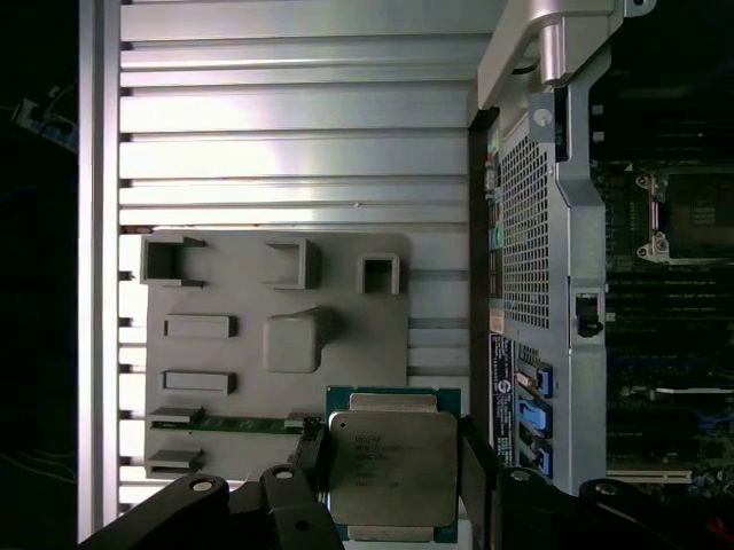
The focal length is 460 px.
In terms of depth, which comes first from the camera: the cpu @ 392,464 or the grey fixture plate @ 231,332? cpu
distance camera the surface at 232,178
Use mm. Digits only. 385
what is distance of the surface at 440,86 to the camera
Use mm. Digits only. 375
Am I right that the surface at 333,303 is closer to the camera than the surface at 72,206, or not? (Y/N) Y
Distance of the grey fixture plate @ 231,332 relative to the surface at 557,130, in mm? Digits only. 277
